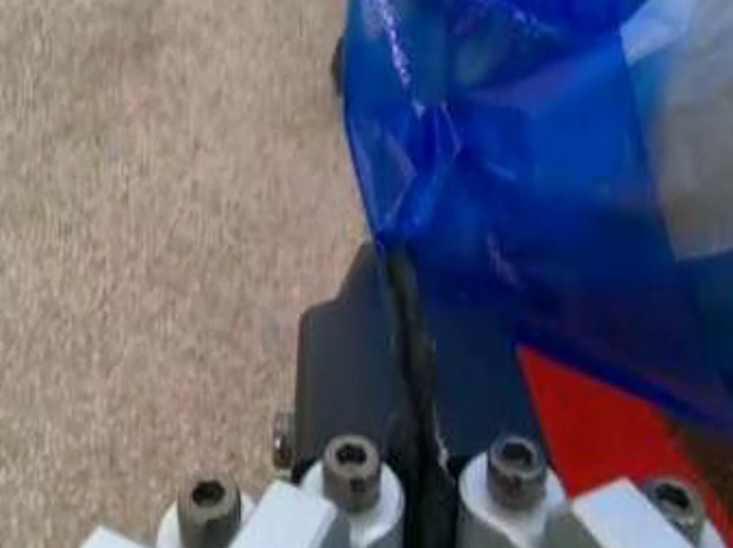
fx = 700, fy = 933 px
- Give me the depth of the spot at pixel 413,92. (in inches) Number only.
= 5.2
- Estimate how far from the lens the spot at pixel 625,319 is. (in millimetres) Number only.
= 128
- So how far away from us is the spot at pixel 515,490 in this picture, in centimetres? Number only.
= 8.7
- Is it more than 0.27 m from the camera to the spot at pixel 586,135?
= nope
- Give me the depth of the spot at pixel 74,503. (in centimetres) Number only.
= 25.5
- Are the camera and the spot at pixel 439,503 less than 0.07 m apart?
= nope
